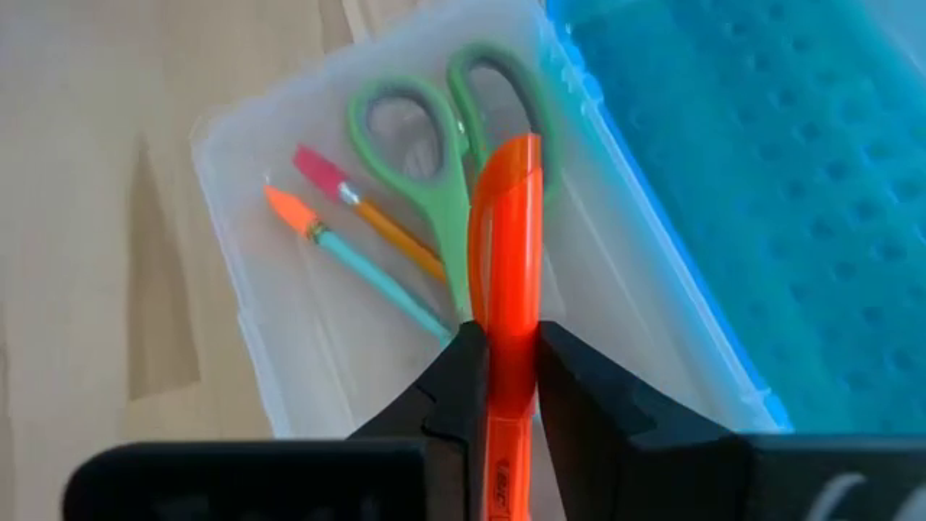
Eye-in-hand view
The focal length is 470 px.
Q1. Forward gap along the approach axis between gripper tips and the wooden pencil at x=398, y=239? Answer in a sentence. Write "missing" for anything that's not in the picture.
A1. I'd say 7.9 cm.

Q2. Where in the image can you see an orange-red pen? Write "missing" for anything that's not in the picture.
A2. x=510, y=219

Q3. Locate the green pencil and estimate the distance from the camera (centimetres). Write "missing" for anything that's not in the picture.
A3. x=362, y=268, 18.6 cm

